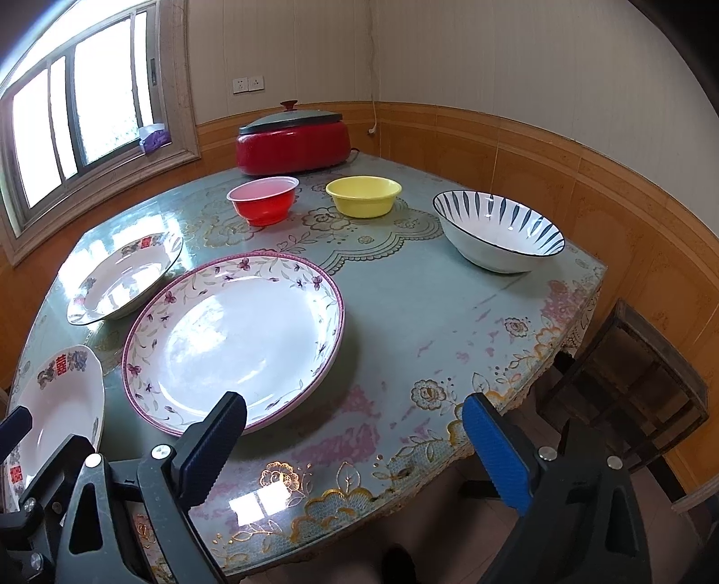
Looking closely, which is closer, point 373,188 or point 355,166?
point 373,188

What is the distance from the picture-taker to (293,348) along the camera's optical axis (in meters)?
0.22

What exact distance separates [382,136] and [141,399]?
1.90 metres

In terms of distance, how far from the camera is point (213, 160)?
1.15m

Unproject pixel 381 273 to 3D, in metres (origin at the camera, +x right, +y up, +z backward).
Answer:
(0.030, 0.044, -0.306)

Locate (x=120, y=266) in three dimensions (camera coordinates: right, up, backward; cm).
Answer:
(-36.6, 7.3, -31.3)

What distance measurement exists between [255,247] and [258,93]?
51.91 inches

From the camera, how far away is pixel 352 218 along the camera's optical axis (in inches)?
16.24

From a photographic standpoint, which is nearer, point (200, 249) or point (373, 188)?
point (200, 249)

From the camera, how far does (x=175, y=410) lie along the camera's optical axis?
172 millimetres

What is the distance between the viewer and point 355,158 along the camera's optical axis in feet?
2.42

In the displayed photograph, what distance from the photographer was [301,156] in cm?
58.3

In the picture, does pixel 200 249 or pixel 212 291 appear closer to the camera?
pixel 212 291

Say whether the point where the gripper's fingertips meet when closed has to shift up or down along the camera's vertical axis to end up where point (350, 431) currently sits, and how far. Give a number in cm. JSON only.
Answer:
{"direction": "down", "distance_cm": 4.5}

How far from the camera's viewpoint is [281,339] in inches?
9.09

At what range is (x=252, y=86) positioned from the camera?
100.6 cm

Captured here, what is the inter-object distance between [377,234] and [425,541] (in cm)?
89.8

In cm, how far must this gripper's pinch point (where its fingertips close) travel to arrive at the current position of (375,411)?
7.0

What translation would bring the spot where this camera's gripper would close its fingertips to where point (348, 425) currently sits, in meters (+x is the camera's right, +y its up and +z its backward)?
(-0.006, -0.042, -0.053)

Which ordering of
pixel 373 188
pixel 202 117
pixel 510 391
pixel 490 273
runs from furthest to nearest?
pixel 202 117
pixel 373 188
pixel 490 273
pixel 510 391

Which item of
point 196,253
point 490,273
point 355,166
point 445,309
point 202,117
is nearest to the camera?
point 445,309

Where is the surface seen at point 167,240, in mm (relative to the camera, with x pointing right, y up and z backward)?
(-275, 107, -330)

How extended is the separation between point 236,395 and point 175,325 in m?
0.19

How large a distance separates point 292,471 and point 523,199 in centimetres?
131.0

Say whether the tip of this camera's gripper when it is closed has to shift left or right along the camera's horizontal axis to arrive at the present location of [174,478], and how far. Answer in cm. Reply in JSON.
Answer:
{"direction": "left", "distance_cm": 5.3}

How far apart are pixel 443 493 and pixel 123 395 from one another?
941 millimetres

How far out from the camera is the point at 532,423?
938 millimetres
